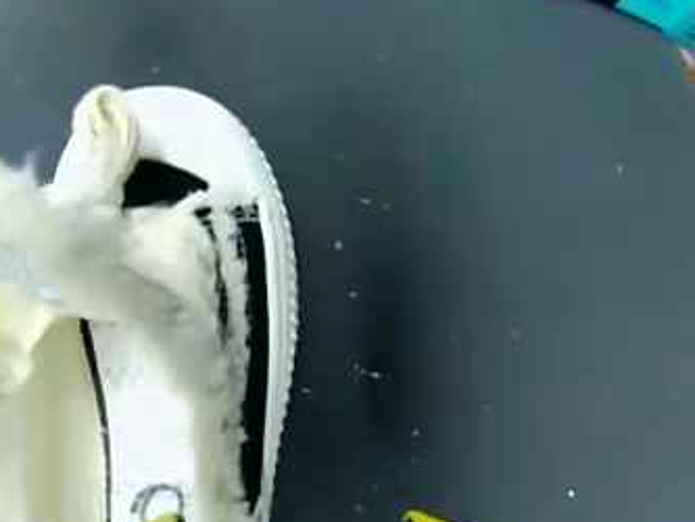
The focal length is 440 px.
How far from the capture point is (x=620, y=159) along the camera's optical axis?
228mm

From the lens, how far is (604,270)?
20.6 centimetres

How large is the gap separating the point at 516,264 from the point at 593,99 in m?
0.141

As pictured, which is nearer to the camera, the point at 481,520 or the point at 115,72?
the point at 481,520

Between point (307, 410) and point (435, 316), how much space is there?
67 mm

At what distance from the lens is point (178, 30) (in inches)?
8.37

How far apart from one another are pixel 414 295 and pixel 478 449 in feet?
0.242

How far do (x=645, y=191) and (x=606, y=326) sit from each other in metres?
0.099

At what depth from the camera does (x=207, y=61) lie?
208mm

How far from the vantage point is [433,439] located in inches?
6.81

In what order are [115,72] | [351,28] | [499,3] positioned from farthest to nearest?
[499,3] → [351,28] → [115,72]

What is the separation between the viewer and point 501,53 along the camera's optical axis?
0.769ft

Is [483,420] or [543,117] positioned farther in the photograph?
[543,117]

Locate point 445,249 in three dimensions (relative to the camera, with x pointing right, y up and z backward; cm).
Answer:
(4.4, 0.6, -19.5)

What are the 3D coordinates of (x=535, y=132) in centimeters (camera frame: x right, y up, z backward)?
(10.4, 7.4, -22.1)

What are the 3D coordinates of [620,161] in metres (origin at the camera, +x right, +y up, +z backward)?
(0.168, 0.069, -0.228)

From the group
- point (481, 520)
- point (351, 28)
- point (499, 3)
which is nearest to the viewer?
point (481, 520)

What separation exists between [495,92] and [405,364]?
0.157 m

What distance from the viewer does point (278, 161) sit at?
196 millimetres

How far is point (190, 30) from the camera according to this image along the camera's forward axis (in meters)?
0.213

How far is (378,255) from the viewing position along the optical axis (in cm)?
19.0

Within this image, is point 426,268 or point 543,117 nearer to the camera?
point 426,268

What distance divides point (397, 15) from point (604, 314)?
0.651ft
